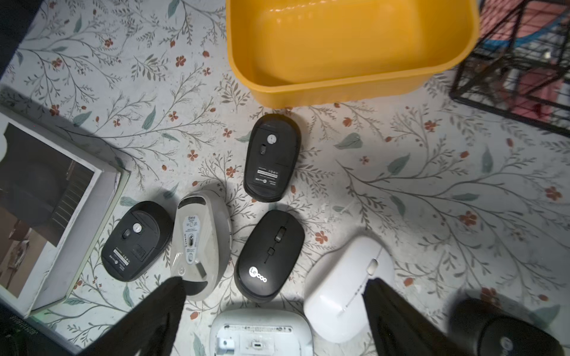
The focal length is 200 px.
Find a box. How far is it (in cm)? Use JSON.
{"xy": [348, 46], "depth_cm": 26.5}
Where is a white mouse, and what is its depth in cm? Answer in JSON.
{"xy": [348, 290], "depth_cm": 20.2}
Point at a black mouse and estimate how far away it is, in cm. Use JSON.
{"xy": [270, 255], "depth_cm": 21.7}
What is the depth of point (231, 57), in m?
0.211
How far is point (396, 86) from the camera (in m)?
0.215
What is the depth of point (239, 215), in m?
0.255
